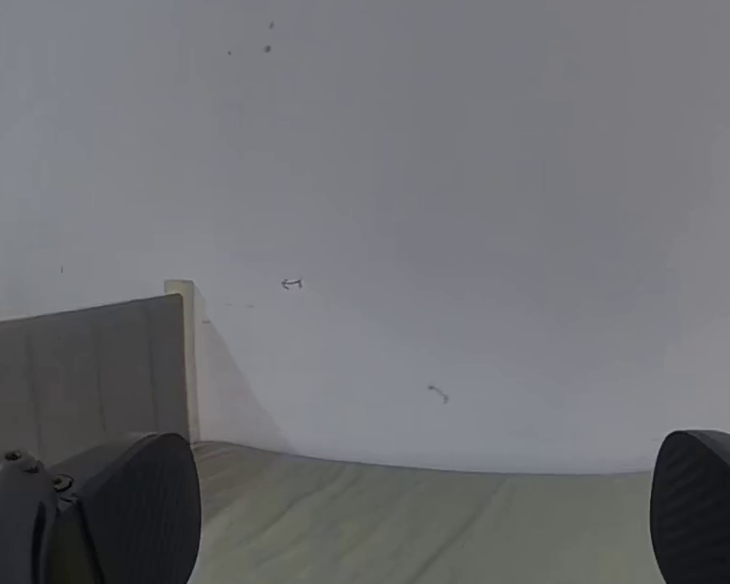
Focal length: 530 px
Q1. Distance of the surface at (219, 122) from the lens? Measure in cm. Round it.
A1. Roughly 122 cm.

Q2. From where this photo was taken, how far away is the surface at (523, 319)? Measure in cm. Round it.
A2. Roughly 108 cm.

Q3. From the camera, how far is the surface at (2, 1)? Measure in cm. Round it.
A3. Roughly 142 cm.

